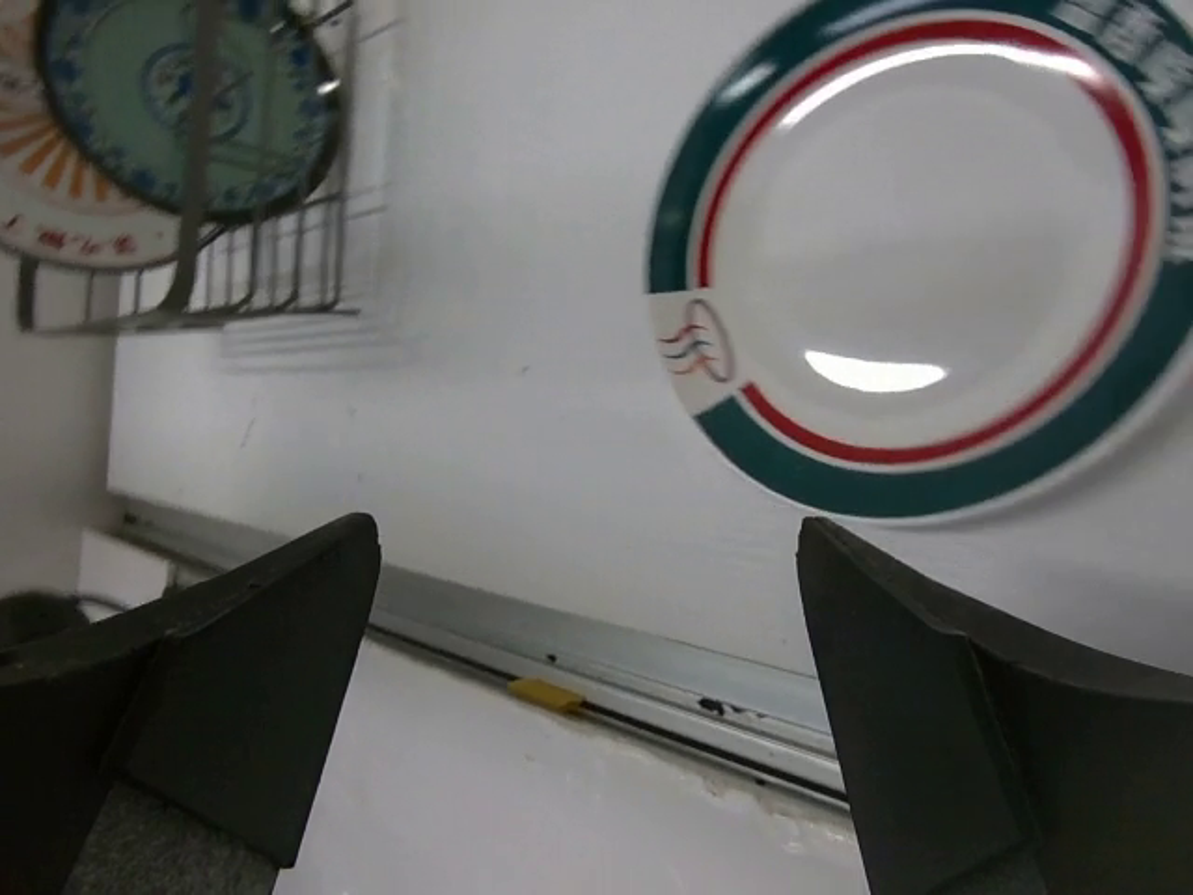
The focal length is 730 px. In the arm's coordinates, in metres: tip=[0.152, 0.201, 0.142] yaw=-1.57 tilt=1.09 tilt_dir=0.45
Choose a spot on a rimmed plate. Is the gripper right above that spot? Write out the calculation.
Rimmed plate: at (921, 275)
Where the gripper would land: (842, 515)
Error right in the image: about 0.028 m
Error up in the image: about 0.078 m
Image right, in the arm's axes = (cos(yaw), sin(yaw)) = (cos(-1.57), sin(-1.57)) = (0.001, -1.000)
Image up, in the arm's axes = (-sin(yaw), cos(yaw)) = (1.000, 0.001)
Move = error right * image right + error up * image up = 0.028 * (0.001, -1.000) + 0.078 * (1.000, 0.001) = (0.078, -0.028) m
Target = tip + move = (0.152, 0.201) + (0.078, -0.028) = (0.230, 0.173) m
Distance to move = sqrt(0.078^2 + (-0.028)^2) = 0.083 m
Lined up (within 0.02 m)? 0.083 >= 0.02, so no
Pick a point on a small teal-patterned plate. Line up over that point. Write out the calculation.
Small teal-patterned plate: at (114, 56)
Where the gripper would land: (842, 515)
Error right in the image: about -0.343 m
Error up in the image: about 0.237 m
Image right, in the arm's axes = (cos(yaw), sin(yaw)) = (cos(-1.57), sin(-1.57)) = (0.001, -1.000)
Image up, in the arm's axes = (-sin(yaw), cos(yaw)) = (1.000, 0.001)
Move = error right * image right + error up * image up = -0.343 * (0.001, -1.000) + 0.237 * (1.000, 0.001) = (0.237, 0.343) m
Target = tip + move = (0.152, 0.201) + (0.237, 0.343) = (0.389, 0.544) m
Distance to move = sqrt(0.237^2 + 0.343^2) = 0.417 m
Lined up already (within 0.02 m)? 0.417 >= 0.02, so no
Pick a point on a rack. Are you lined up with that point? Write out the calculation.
Rack: at (291, 252)
Where the gripper would land: (842, 515)
Error right in the image: about -0.365 m
Error up in the image: about 0.162 m
Image right, in the arm's axes = (cos(yaw), sin(yaw)) = (cos(-1.57), sin(-1.57)) = (0.001, -1.000)
Image up, in the arm's axes = (-sin(yaw), cos(yaw)) = (1.000, 0.001)
Move = error right * image right + error up * image up = -0.365 * (0.001, -1.000) + 0.162 * (1.000, 0.001) = (0.162, 0.365) m
Target = tip + move = (0.152, 0.201) + (0.162, 0.365) = (0.314, 0.566) m
Distance to move = sqrt(0.162^2 + 0.365^2) = 0.399 m
Lined up (within 0.02 m)? 0.399 >= 0.02, so no
